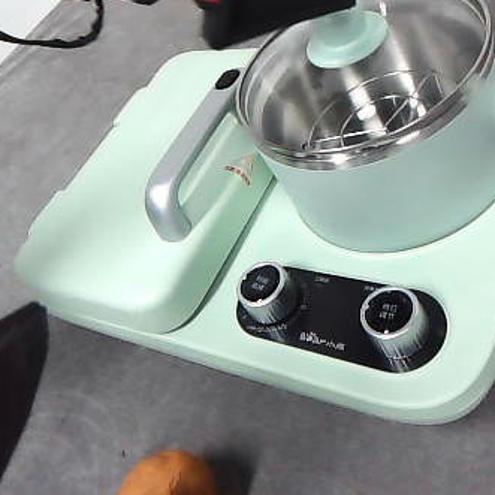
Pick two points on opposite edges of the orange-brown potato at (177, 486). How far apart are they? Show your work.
Physical size ≈ 5.3 cm
Opposite edges: (121, 486), (216, 486)
Apparent size = 216 − 121 = 95 px
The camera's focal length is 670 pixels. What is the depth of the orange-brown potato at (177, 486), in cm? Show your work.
Distance = focal length × physical size / apparent size = 670 × 5.3 / 95 = 37.4 cm
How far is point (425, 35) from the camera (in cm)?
41.8
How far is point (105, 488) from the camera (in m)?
0.44
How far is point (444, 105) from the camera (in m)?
0.35
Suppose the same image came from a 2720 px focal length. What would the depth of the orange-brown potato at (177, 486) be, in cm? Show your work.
Distance = focal length × physical size / apparent size = 2720 × 5.3 / 95 = 151.7 cm
